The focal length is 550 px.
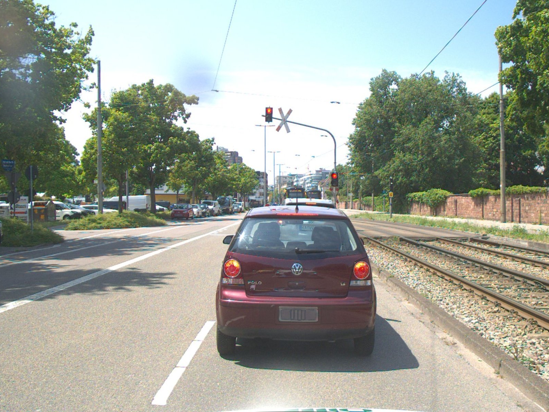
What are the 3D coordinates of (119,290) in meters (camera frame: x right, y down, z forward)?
(-2.64, 1.37, 9.60)

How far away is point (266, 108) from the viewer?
29.7m

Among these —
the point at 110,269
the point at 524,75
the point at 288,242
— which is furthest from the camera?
the point at 524,75

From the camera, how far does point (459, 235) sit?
2461 cm

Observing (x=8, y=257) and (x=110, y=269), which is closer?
(x=110, y=269)

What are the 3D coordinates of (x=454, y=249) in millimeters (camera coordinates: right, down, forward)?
(6177, 1412, 18742)

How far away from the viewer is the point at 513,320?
7.47m

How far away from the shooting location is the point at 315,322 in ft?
16.6

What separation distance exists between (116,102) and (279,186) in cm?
3004

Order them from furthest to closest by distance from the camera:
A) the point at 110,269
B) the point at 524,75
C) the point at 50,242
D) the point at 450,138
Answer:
the point at 450,138
the point at 524,75
the point at 50,242
the point at 110,269

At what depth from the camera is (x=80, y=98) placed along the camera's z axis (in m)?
26.5

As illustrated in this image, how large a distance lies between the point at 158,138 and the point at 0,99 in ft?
103

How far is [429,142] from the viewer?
6631 centimetres

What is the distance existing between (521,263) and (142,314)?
35.0ft

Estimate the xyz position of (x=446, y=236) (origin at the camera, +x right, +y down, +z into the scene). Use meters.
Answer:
(7.52, 1.29, 24.00)

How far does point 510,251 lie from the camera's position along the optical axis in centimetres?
1825

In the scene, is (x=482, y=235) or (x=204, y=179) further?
(x=204, y=179)

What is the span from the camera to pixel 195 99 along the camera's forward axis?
5247cm

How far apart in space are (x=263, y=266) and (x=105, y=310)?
11.5 feet

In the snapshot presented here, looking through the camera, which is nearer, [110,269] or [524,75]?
[110,269]

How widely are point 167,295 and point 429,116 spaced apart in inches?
2387

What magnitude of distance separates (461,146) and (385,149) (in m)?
9.66

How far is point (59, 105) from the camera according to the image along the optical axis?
870 inches
